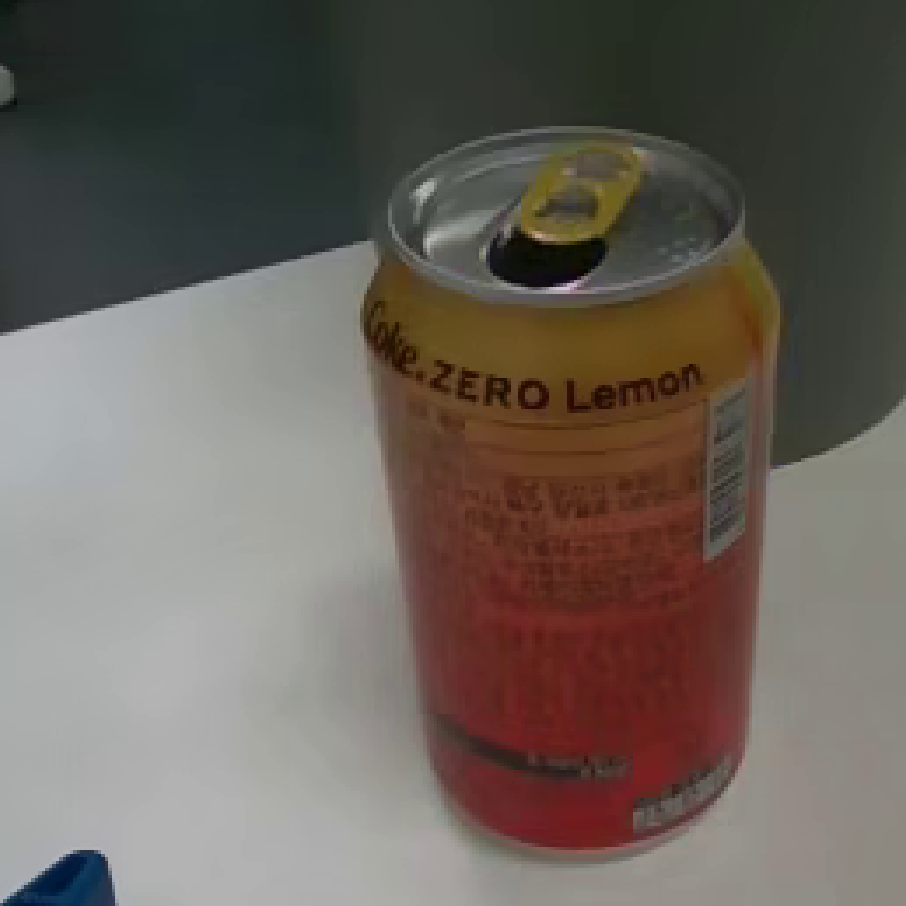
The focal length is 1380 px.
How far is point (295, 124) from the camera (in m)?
2.237
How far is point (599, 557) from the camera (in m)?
0.214
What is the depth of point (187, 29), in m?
2.548
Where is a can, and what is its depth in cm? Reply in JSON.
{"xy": [571, 393], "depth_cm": 19.6}
